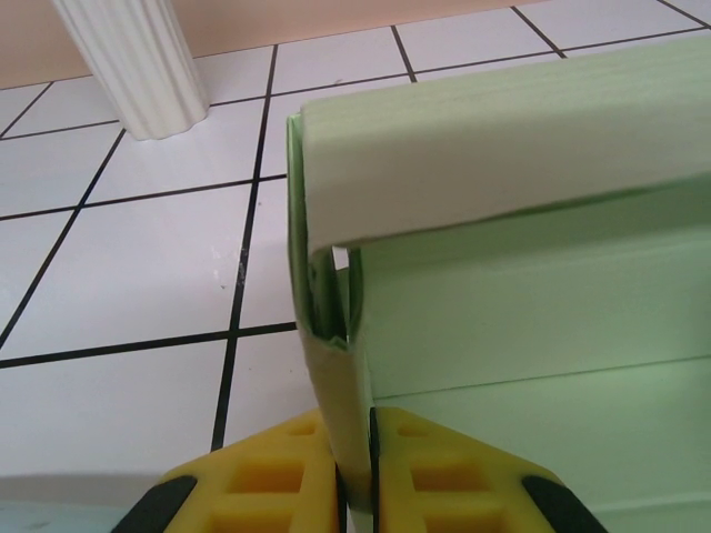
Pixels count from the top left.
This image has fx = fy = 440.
- Tell me the depth offset from pixel x=324, y=484 to pixel x=687, y=298.
- ~5.2cm
- Which has the lower depth value, pixel x=147, y=116 or pixel x=446, y=347?
- pixel x=446, y=347
- camera to pixel x=504, y=459 distance pls
- ~6.9cm
- is pixel x=583, y=285 further away than 7cm from cam
- yes
